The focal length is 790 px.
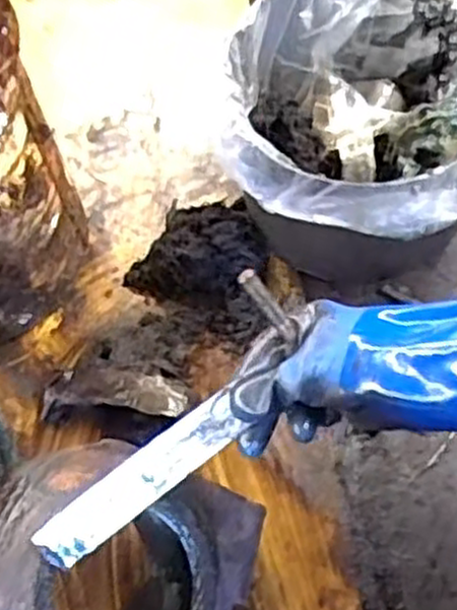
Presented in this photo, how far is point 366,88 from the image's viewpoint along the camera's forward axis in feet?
2.936

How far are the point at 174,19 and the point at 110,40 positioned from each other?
0.094 meters

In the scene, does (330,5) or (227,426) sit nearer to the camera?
(227,426)

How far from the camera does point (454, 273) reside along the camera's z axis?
2.889 ft

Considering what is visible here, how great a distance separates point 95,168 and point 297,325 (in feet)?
1.846

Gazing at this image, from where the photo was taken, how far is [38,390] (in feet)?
2.851

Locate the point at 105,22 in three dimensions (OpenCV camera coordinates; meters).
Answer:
(-0.167, -0.383, 1.133)

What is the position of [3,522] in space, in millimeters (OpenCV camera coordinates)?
(-160, 155, 563)

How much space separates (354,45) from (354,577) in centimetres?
58.8

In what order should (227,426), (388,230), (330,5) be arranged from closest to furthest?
(227,426)
(388,230)
(330,5)

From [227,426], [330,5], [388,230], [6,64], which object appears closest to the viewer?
[227,426]

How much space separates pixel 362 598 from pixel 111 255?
1.574 ft

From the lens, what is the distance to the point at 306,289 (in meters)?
0.900

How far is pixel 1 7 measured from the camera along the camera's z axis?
0.703 meters

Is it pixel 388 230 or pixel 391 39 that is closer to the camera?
pixel 388 230

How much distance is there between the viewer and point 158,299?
899 mm

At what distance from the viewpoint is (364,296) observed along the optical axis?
0.890 meters

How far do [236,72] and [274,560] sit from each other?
1.626 ft

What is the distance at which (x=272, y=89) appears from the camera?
36.04 inches

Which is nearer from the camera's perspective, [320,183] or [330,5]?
[320,183]

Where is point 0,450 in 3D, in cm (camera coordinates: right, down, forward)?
(-20.7, 13.3, 72.7)

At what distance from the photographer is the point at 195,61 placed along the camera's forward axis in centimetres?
108.9

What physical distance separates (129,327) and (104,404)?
11.9 cm
